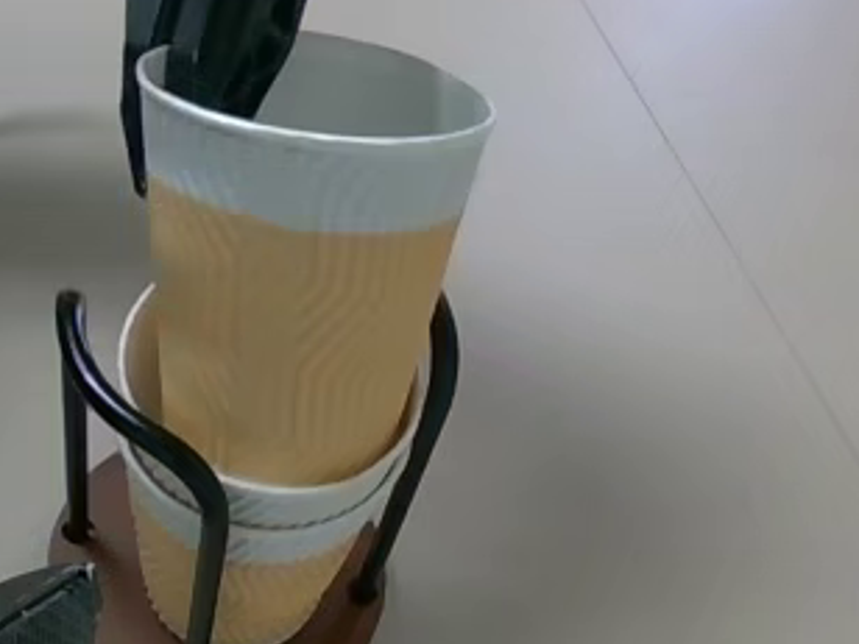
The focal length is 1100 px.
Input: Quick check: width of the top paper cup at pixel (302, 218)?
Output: About 5.8 centimeters
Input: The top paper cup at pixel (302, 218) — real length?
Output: About 9.7 centimeters
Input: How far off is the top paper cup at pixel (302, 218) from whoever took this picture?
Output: About 19.7 centimeters
